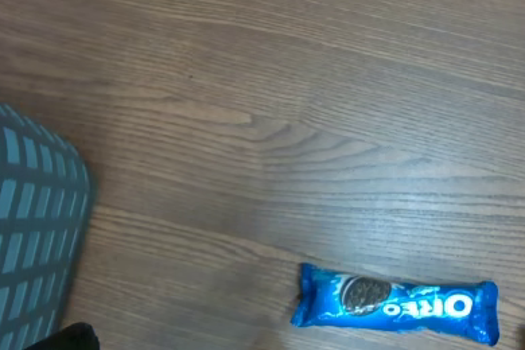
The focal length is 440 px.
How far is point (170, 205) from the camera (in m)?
0.43
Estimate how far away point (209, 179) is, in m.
0.43
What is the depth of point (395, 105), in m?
0.45
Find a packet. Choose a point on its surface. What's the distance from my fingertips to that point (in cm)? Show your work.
Where the fingertips would meet: at (319, 349), depth ≈ 9.5 cm
Packet: at (346, 300), depth ≈ 39.6 cm
Ahead = object depth - fingertip depth = 39.6 - 9.5 = 30.1 cm
Right of the fingertips ≈ 2.1 cm
Down from the fingertips ≈ 6.2 cm
Straight-line distance = √(ahead² + right² + down²) = √(30.1² + 2.1² + 6.2²) = 30.8 cm
